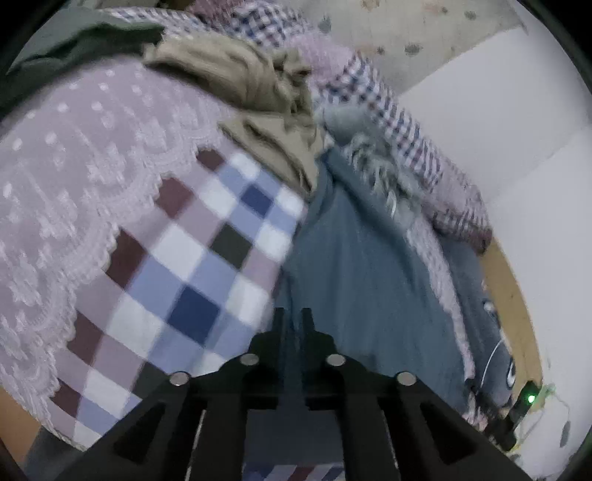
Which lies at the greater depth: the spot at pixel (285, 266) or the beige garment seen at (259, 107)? The beige garment seen at (259, 107)
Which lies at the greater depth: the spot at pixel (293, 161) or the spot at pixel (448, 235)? The spot at pixel (448, 235)
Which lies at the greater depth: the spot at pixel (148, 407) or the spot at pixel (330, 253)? The spot at pixel (330, 253)
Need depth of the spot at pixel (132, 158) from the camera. Roughly 10.0 centimeters
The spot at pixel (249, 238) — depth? Roughly 14.2 centimeters
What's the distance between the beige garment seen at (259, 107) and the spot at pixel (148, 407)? Roughly 26.9 centimeters
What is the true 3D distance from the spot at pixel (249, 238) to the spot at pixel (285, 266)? Roughly 3.0 centimeters
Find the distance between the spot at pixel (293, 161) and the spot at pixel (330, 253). Roughly 8.5 centimeters
